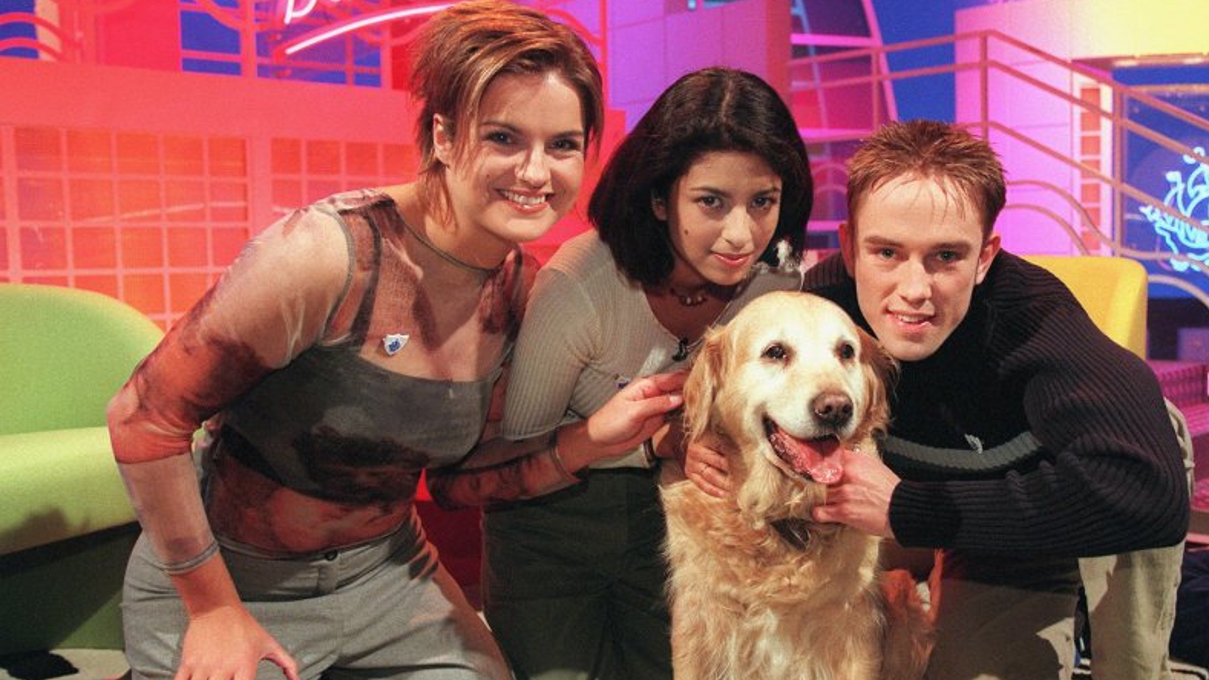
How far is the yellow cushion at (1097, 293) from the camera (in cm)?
295.9
